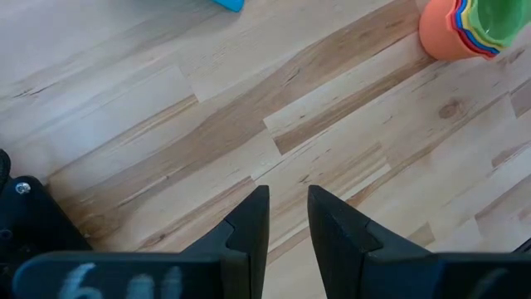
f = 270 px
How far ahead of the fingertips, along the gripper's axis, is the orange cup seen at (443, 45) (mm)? 219
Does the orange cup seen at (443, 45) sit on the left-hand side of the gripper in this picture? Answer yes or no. No.
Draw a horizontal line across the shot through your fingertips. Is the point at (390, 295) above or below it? Below.
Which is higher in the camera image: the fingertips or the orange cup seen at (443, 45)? The orange cup seen at (443, 45).
